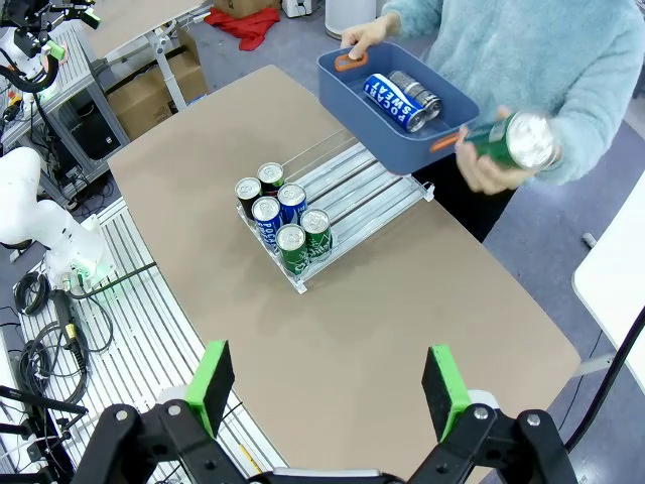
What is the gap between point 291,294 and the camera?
0.72 m

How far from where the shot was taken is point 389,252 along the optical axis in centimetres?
75.2

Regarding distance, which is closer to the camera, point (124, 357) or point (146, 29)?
point (124, 357)

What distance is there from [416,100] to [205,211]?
52.7 cm

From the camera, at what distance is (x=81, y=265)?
2.785 feet

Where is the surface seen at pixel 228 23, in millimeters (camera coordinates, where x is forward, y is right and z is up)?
(2458, -757, 1830)

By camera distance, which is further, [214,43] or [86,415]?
[214,43]

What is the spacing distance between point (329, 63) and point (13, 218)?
0.74 metres

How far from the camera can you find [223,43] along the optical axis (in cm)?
247.4

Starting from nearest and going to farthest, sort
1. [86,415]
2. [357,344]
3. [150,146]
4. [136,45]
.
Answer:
[357,344], [86,415], [150,146], [136,45]

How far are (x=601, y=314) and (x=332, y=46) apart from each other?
243.5 cm

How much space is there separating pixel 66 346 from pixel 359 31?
1041 mm

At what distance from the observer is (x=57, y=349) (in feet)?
2.62

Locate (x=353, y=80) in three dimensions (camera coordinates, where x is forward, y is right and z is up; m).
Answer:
(0.714, 0.066, 0.364)

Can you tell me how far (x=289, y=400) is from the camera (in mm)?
633

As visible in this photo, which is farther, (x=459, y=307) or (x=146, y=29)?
(x=146, y=29)

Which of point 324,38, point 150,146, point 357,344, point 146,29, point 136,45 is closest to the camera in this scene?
point 357,344

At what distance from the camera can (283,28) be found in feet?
8.23

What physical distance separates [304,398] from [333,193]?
1.471 feet

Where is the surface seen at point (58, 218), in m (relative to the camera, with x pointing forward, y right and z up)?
(0.742, -0.663, 0.082)

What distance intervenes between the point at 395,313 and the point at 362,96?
17.31 inches

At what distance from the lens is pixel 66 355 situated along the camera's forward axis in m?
0.80

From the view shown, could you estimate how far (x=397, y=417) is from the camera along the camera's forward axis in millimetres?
611
